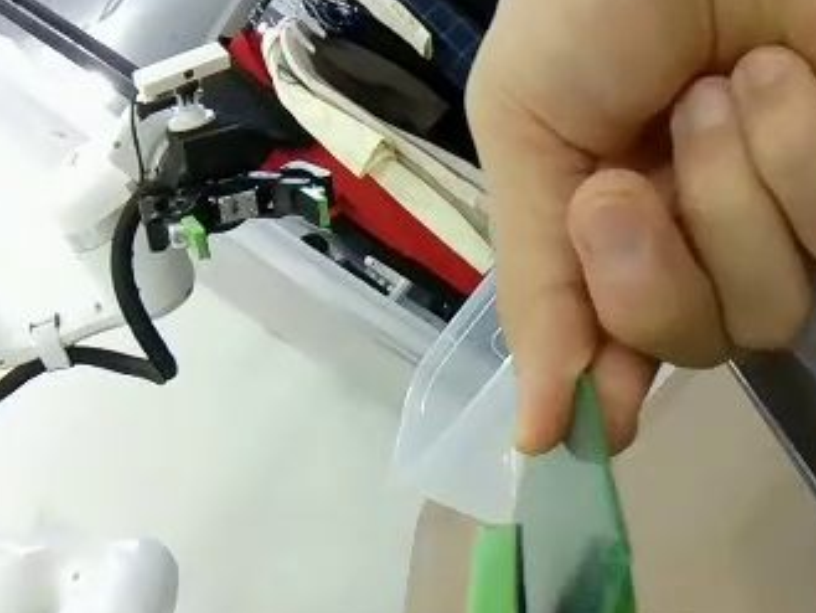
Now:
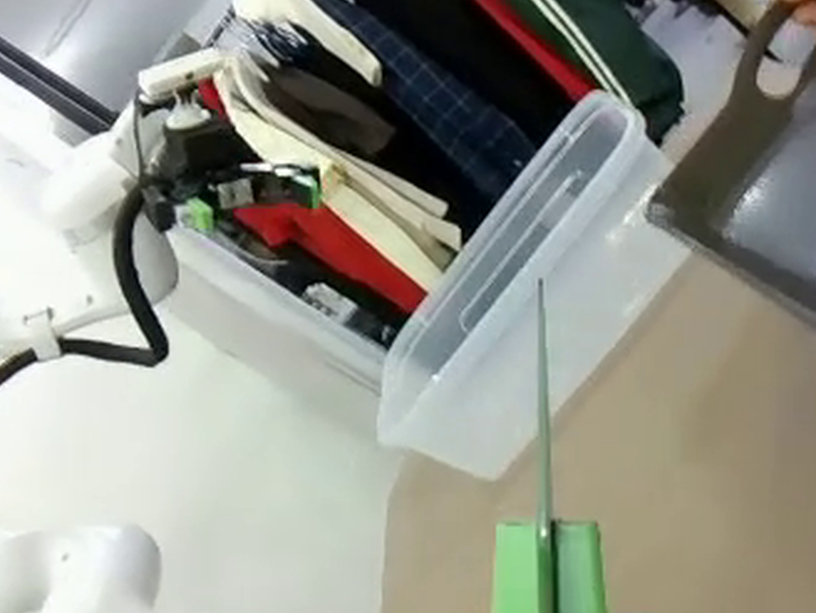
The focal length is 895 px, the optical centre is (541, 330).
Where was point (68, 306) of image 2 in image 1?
[76, 314]
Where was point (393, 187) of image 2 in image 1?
[445, 163]
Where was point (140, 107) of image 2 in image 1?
[137, 109]
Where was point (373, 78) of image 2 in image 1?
[424, 50]
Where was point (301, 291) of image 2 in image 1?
[354, 265]
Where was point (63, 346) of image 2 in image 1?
[72, 355]
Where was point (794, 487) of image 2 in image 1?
out of view
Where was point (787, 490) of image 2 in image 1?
out of view
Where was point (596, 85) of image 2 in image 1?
hidden
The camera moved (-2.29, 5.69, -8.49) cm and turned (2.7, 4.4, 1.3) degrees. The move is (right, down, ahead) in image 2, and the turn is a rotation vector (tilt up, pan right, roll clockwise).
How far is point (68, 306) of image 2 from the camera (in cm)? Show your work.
Same point in image 1: (76, 314)
Lens distortion: too large to triangulate
Depth ≈ 84.3 cm
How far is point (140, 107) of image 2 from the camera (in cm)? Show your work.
Same point in image 1: (137, 109)
Lens distortion: too large to triangulate
Depth ≈ 72.0 cm
